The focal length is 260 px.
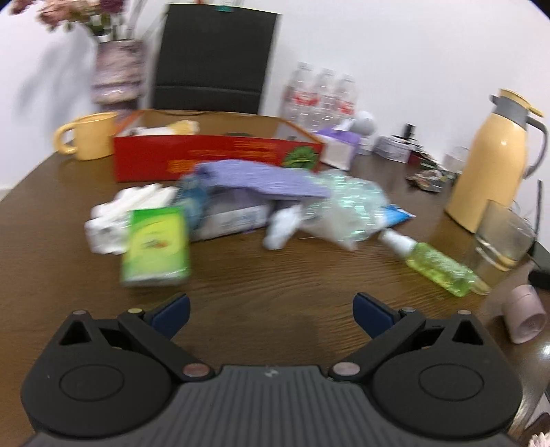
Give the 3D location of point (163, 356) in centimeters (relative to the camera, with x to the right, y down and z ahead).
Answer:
(-3.2, 3.6, 6.4)

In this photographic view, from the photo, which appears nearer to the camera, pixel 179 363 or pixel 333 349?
pixel 179 363

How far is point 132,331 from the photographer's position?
0.074m

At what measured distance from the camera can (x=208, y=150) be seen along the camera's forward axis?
1.102 feet

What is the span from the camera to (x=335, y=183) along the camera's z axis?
1.061 ft

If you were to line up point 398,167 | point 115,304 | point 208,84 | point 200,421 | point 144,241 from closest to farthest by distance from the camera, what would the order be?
point 200,421 < point 115,304 < point 144,241 < point 208,84 < point 398,167

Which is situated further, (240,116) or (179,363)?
(240,116)

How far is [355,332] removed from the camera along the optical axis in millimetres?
188

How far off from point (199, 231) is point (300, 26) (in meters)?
0.630

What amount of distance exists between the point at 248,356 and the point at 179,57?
0.550m

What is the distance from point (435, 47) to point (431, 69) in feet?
0.298

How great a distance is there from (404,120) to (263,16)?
599 mm

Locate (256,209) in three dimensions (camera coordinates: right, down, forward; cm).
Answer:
(-1.7, -2.3, 25.9)

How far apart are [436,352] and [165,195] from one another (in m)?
0.267

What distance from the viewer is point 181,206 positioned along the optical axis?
8.99 inches

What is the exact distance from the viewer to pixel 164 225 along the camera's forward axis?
0.652ft

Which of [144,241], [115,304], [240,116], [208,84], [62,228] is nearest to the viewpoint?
[115,304]

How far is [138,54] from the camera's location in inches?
15.97

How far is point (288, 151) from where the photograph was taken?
1.225 ft

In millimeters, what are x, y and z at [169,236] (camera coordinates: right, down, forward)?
(-84, 3, 196)

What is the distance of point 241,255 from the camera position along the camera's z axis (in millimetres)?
242

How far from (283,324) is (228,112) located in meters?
0.478

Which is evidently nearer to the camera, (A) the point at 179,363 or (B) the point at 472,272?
(A) the point at 179,363
